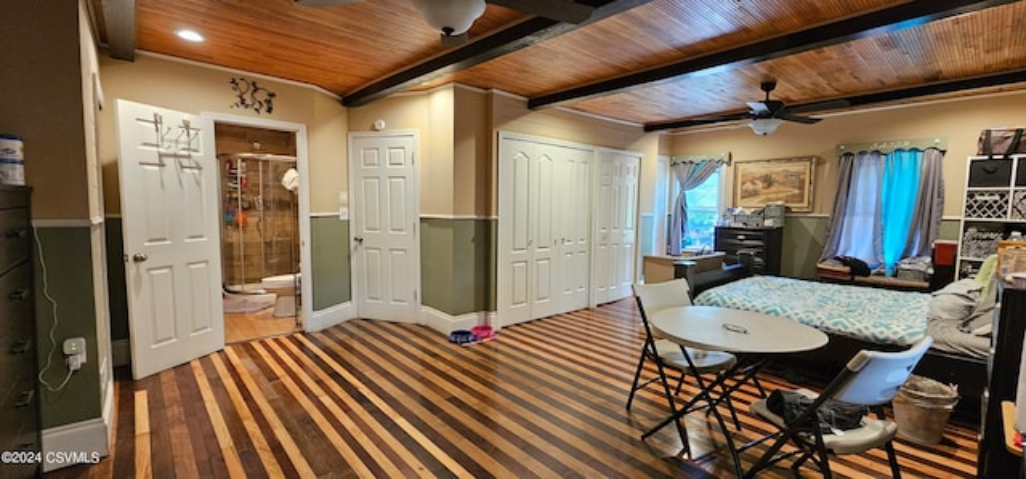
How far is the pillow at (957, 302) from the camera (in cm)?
286.8
